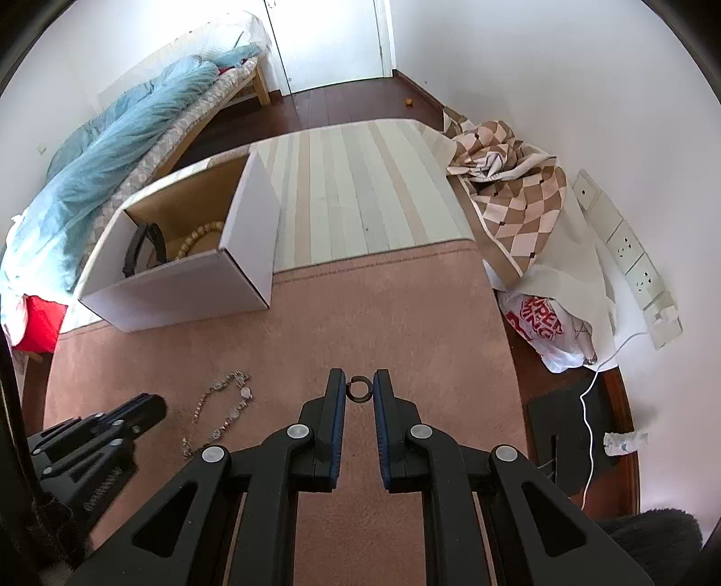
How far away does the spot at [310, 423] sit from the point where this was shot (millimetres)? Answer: about 81 millimetres
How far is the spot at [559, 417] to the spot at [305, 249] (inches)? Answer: about 25.0 inches
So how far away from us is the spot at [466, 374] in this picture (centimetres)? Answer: about 16.2 centimetres
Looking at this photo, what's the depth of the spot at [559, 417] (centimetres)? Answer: about 47.4 centimetres
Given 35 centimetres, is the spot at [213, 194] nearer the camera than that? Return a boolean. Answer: true
